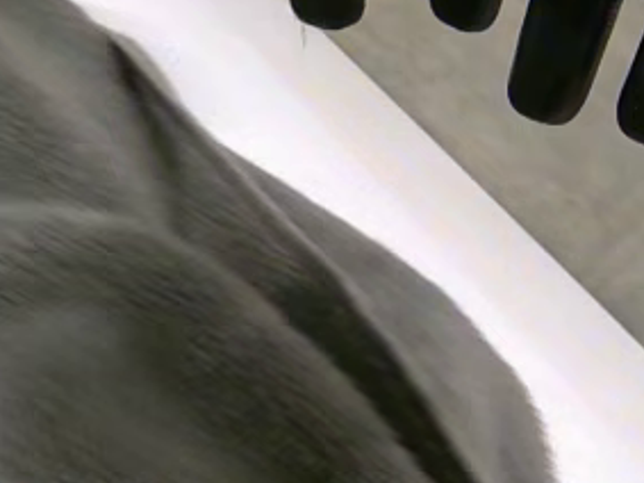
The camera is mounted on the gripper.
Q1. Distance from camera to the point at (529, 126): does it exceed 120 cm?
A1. No

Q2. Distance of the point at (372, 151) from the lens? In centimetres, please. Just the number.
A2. 59

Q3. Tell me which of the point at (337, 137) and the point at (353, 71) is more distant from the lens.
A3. point at (353, 71)

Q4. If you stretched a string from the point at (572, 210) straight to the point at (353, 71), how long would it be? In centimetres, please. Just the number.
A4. 21

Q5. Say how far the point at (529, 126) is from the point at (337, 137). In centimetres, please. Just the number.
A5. 17

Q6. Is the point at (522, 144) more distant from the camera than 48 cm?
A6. Yes

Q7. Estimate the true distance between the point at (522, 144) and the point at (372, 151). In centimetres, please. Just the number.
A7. 14

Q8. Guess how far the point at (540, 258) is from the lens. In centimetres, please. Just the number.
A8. 63

